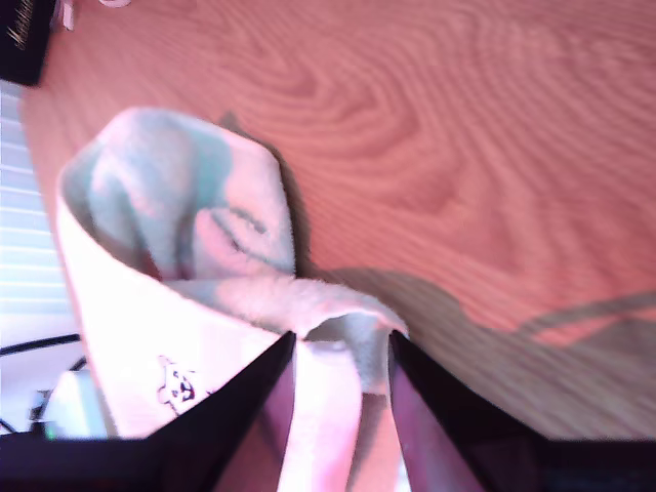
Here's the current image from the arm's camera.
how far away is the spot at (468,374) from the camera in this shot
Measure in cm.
About 13.5 cm
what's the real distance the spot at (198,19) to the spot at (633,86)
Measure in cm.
About 25.6 cm
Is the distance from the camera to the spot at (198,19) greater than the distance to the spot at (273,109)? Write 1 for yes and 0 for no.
1
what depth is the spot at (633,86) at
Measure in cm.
About 11.3 cm
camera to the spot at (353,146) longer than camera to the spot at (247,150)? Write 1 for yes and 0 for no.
0
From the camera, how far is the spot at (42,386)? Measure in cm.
About 116.5 cm
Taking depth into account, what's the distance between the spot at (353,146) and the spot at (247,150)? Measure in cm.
About 5.9 cm
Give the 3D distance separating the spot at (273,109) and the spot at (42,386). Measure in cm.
About 124.7 cm
